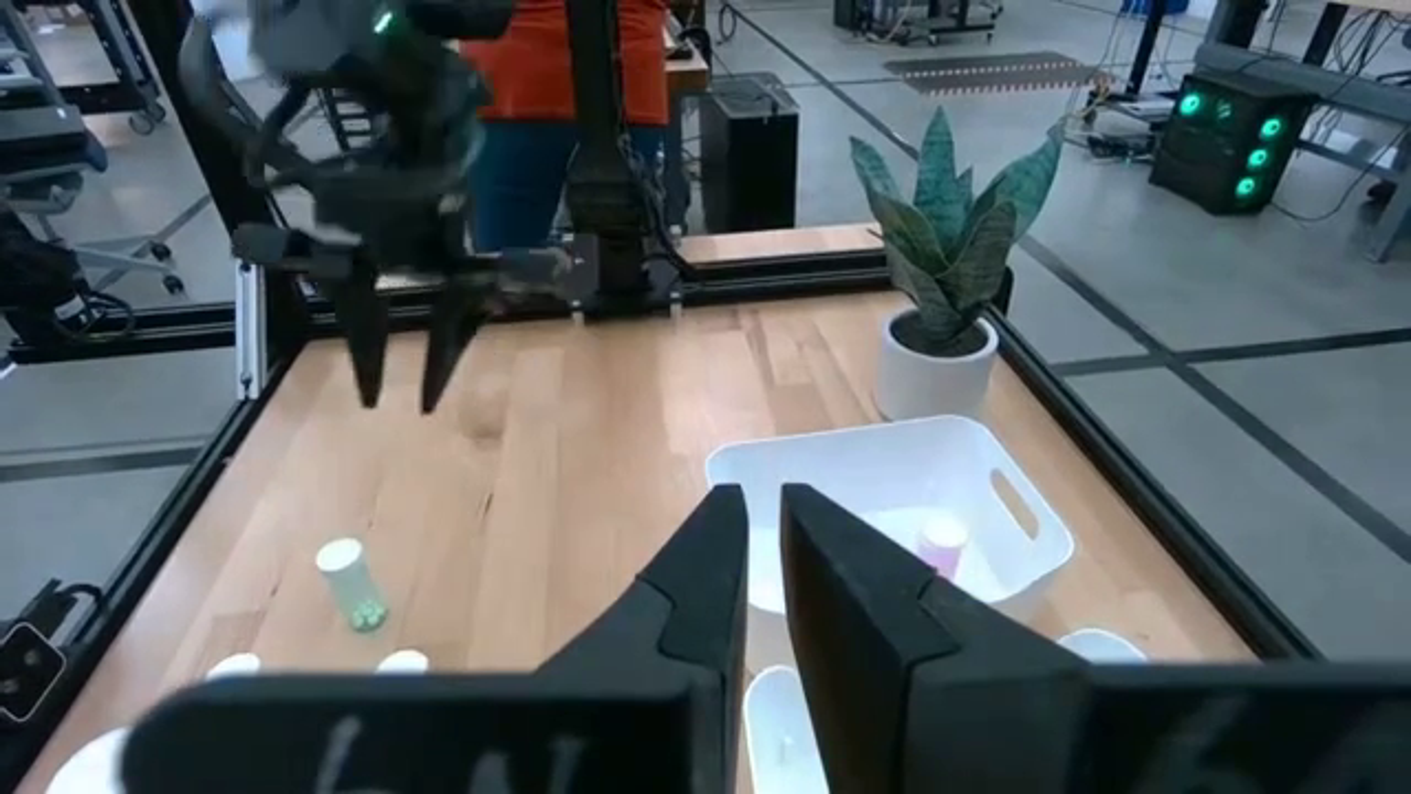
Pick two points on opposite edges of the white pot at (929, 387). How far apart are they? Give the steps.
Actual size ≈ 8.8 cm
Edge pixels: (879, 362), (989, 374)
Apparent size = √((989 − 879)² + (374 − 362)²) = 111 px
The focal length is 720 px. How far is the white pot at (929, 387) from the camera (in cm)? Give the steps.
Distance from the camera = focal length × actual size ÷ apparent size = 720 × 8.8 ÷ 111 = 57.1 cm
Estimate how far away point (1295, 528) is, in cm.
161.7
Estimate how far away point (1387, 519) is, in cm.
162.6
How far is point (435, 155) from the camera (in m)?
0.389
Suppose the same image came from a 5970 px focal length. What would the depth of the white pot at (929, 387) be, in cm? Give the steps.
Distance from the camera = focal length × actual size ÷ apparent size = 5970 × 8.8 ÷ 111 = 473.3 cm
